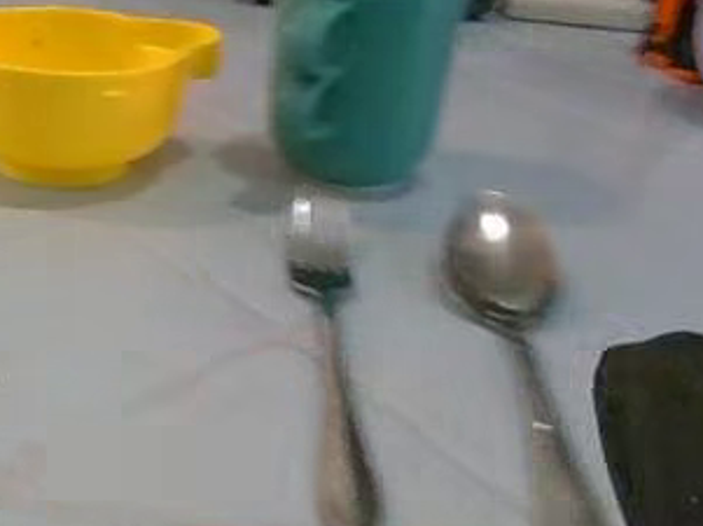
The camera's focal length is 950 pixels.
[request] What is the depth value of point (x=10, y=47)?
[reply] approximately 0.412 m
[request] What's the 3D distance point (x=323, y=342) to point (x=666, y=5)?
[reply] approximately 0.487 m
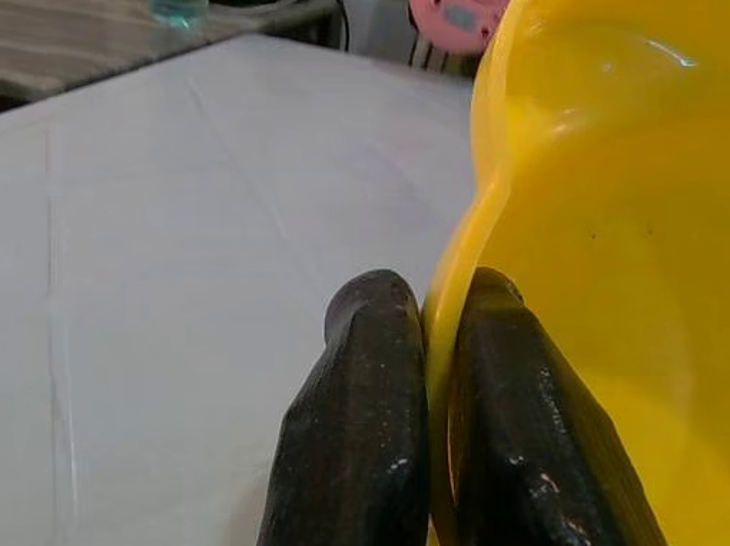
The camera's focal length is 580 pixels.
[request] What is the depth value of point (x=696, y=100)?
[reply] approximately 0.126 m
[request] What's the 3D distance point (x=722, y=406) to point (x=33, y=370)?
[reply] approximately 0.210 m
